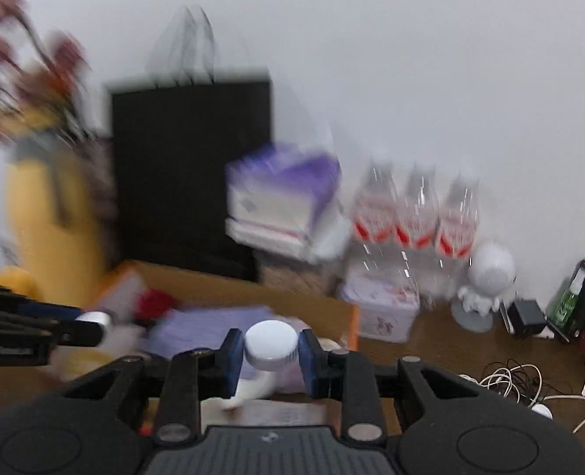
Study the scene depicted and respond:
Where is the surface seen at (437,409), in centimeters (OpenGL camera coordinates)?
(3.2, -3.6, -5.9)

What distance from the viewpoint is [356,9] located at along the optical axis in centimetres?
35.0

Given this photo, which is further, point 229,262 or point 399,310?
point 229,262

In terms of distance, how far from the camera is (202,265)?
480 mm

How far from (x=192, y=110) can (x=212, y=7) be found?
0.618 feet

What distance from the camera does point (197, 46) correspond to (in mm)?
428

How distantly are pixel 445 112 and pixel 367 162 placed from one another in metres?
0.135

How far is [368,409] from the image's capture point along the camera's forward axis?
0.063 m

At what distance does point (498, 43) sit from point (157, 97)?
46.6 cm

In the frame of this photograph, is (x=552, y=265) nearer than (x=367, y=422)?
No

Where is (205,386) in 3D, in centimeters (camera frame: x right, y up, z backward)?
(-2.6, -4.4, -8.8)

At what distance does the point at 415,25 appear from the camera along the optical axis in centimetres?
33.8

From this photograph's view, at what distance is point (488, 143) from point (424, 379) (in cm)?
42.1

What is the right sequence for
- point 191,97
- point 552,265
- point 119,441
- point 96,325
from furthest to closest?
point 552,265
point 191,97
point 96,325
point 119,441

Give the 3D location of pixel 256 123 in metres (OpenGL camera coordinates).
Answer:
(-0.045, 0.146, -0.399)

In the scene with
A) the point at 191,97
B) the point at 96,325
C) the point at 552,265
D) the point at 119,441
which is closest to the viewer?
the point at 119,441

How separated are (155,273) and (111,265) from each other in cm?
12.5

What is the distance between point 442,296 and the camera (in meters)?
0.486

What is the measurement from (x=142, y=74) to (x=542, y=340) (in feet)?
2.655

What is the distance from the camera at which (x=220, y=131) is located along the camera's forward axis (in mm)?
378

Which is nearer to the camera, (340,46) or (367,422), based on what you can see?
(367,422)

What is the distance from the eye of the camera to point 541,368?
1.157 feet

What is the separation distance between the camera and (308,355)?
10.7cm
